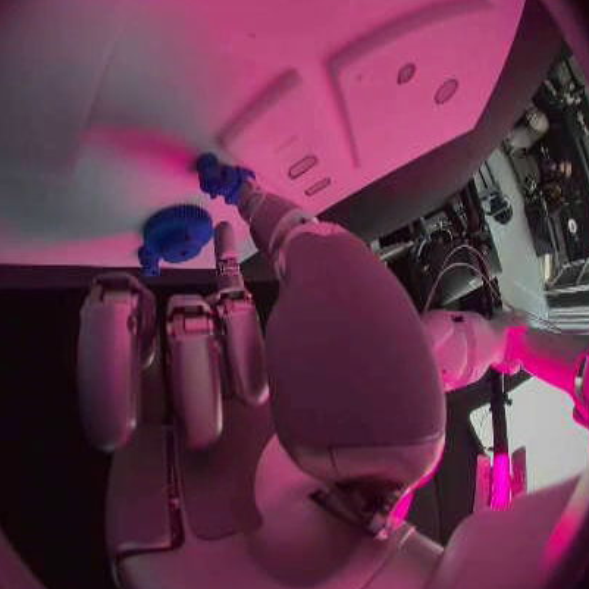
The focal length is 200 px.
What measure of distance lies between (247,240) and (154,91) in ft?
0.604

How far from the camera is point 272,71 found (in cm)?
6.8

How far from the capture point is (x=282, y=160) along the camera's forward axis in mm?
121

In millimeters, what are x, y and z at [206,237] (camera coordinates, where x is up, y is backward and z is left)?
(40, -158, 76)

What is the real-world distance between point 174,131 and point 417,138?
20.5 cm

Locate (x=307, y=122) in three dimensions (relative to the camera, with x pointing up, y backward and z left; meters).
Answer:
(0.081, -0.099, -0.009)

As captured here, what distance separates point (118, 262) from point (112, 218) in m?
0.069

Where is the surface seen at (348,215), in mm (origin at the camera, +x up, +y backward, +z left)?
(97, -292, -86)

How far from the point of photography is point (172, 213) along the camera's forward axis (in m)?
0.122

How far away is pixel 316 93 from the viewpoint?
8.4 centimetres

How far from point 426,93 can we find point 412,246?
1487 millimetres

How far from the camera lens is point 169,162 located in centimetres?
8.9

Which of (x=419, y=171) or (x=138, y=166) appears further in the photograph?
(x=419, y=171)

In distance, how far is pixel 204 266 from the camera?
259 mm

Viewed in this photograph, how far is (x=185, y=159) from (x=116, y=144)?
0.041 m

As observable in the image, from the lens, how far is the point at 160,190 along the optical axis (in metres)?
0.104

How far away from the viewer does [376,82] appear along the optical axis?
8.3 centimetres

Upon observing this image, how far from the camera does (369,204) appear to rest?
281 millimetres

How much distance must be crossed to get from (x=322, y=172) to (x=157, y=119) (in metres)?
0.126

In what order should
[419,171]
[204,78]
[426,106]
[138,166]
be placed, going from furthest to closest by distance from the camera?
1. [419,171]
2. [426,106]
3. [138,166]
4. [204,78]

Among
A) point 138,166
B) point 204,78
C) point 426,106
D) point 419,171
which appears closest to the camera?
point 204,78

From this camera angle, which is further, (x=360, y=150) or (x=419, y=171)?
(x=419, y=171)

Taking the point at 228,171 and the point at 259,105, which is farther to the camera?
the point at 228,171
